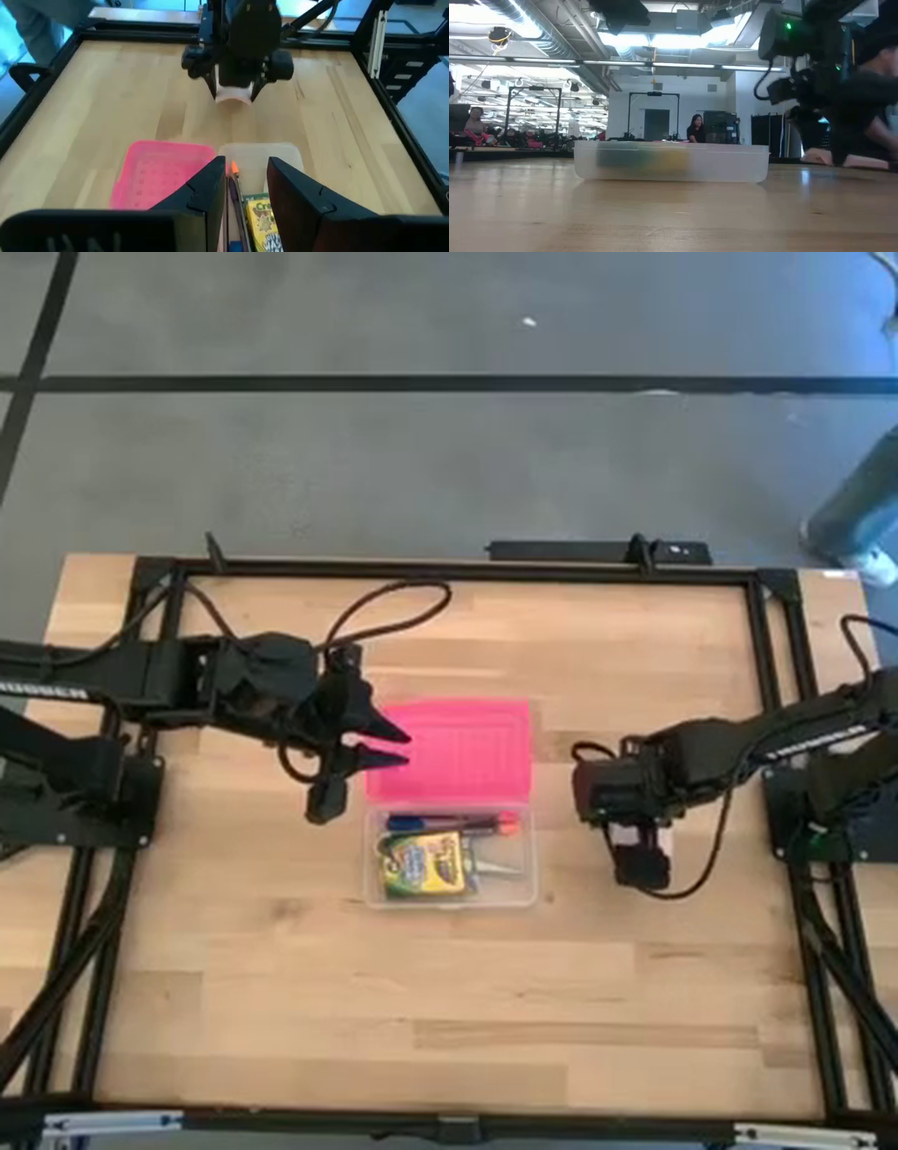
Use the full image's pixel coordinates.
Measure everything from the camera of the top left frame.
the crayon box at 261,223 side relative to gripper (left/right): right
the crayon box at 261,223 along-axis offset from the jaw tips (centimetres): 14
